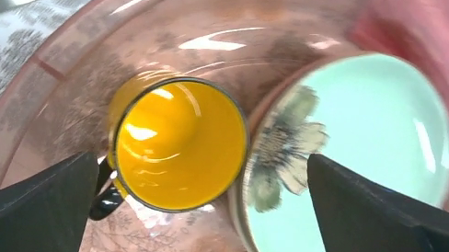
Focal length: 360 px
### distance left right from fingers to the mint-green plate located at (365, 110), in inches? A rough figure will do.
5 inches right

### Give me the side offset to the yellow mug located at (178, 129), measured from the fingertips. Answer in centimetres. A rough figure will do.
2 centimetres left

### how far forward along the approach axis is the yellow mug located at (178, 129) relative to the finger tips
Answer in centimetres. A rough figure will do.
10 centimetres

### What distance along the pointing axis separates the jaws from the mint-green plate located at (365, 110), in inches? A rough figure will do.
4 inches

